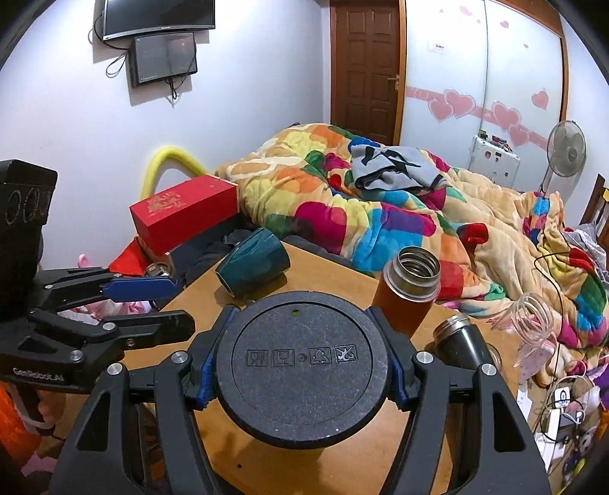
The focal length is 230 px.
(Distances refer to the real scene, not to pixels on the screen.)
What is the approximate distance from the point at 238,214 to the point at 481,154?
1.591 m

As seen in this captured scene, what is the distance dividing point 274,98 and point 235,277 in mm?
2013

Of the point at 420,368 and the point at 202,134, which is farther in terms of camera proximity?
the point at 202,134

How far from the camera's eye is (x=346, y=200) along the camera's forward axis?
590 mm

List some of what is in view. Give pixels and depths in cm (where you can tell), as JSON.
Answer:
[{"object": "black flask", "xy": [461, 339], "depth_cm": 19.9}, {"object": "clear jar", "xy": [533, 316]}]

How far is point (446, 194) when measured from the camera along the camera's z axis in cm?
63.2

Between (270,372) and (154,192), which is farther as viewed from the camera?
(154,192)

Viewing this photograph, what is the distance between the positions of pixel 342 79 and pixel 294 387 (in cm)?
302.4

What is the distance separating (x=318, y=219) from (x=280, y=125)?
1810mm

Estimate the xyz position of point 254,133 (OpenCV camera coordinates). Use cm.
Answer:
(-36.4, -96.9, 171.8)

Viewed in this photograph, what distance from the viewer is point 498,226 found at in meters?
0.527

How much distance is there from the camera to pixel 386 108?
2162 millimetres

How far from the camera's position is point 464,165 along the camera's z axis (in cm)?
158.8

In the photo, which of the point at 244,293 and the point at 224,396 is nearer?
the point at 224,396

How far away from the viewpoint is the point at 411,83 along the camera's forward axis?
4.743ft

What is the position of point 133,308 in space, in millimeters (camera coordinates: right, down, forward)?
(-359, 122, 409)

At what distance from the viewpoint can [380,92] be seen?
207.9cm

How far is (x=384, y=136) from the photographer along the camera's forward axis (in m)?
2.381
